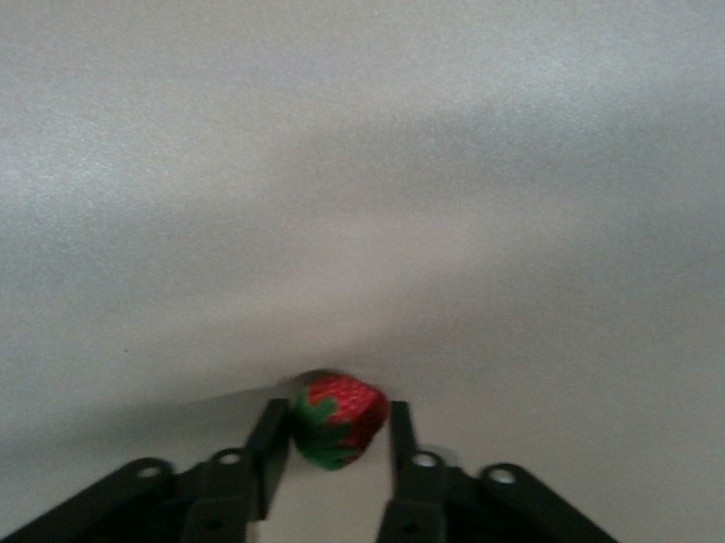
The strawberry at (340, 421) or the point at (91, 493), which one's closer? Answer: the point at (91, 493)
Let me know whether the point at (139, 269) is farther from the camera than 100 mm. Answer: yes
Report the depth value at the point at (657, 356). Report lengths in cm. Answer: about 18 cm
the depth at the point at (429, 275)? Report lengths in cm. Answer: about 16 cm
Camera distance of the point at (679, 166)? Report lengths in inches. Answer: about 6 in
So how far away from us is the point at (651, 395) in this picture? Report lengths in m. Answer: about 0.18 m
